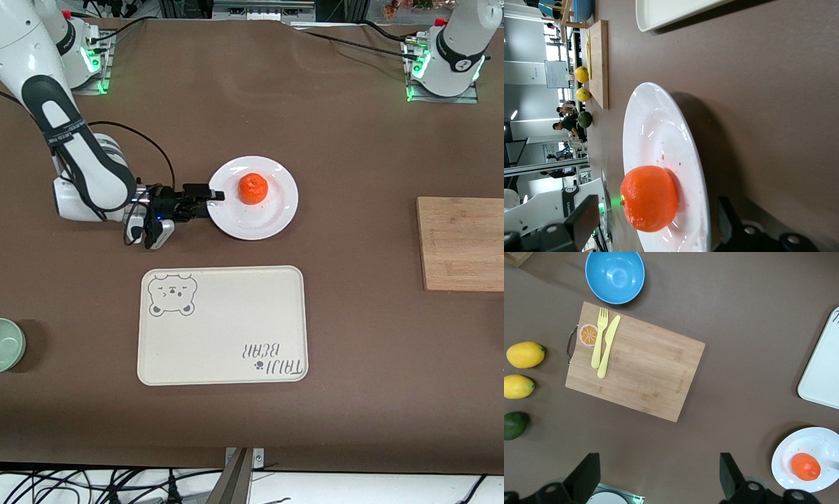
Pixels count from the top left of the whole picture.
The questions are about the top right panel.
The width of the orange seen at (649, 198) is 2.4 inches.
